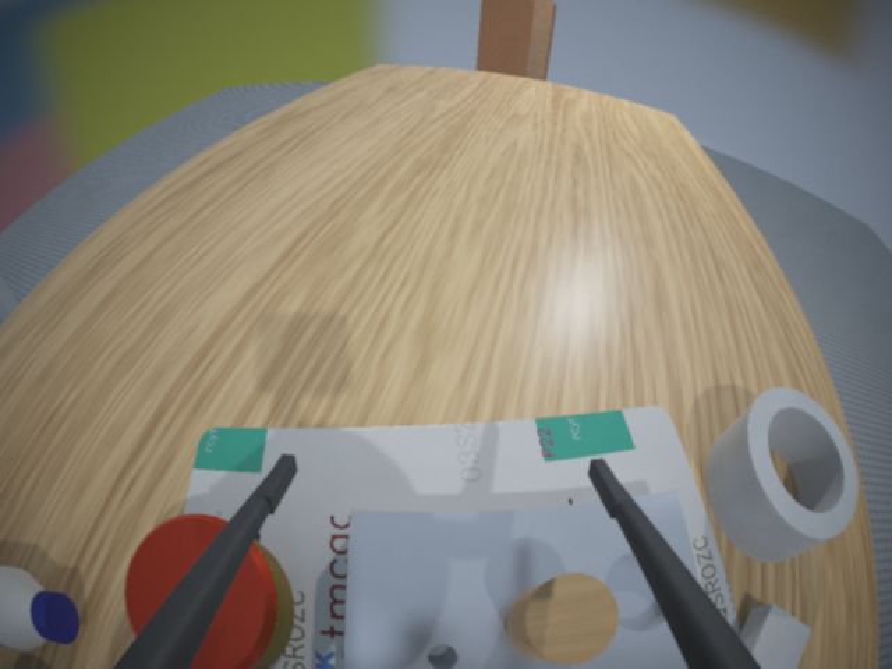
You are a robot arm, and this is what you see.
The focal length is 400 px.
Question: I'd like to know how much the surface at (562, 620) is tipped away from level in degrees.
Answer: 0°

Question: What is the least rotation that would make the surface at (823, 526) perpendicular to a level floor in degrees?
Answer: 90°

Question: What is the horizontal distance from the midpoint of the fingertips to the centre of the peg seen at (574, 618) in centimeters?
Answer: 7.1 cm

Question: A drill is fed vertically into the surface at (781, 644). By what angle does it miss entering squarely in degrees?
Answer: 0°

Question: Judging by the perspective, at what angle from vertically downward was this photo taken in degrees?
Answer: 43°

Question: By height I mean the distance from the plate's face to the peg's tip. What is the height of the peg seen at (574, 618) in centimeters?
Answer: 3.5 cm

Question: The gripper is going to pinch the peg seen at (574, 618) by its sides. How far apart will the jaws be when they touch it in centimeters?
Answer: 3.6 cm

